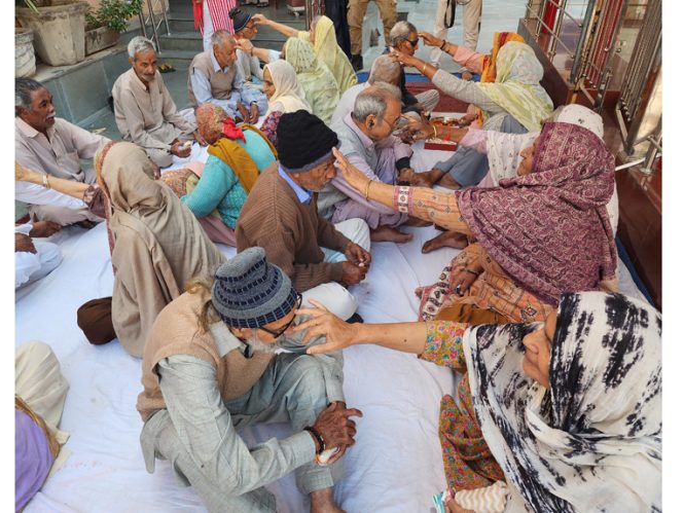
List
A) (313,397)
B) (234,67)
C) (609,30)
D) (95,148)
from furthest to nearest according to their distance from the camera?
(234,67), (609,30), (95,148), (313,397)

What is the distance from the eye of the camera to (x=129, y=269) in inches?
80.0

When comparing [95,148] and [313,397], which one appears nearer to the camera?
[313,397]

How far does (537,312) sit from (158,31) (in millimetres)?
8058

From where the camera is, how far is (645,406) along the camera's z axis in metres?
1.06

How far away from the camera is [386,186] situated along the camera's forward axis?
7.62 ft

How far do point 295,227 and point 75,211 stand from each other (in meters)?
1.95

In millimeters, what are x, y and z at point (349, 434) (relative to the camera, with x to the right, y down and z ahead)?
(25, 626, 1579)

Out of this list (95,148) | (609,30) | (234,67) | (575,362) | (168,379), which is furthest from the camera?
(234,67)

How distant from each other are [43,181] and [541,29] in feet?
20.4

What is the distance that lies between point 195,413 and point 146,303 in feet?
3.16

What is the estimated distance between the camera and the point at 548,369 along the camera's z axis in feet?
3.84

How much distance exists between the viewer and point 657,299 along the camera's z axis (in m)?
2.36

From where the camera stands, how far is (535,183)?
77.9 inches

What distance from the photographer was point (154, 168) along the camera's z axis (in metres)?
2.31

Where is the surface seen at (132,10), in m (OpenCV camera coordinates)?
(-2.91, -3.40, 6.19)

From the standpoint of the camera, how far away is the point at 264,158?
295cm

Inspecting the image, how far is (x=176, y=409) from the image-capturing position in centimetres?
134

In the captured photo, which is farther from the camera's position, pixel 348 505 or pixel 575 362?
pixel 348 505

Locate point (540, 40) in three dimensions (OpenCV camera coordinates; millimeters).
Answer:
(2534, -2758, 5751)

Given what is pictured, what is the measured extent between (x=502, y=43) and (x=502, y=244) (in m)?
3.17

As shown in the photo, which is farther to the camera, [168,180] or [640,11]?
[640,11]

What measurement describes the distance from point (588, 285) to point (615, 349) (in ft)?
3.66
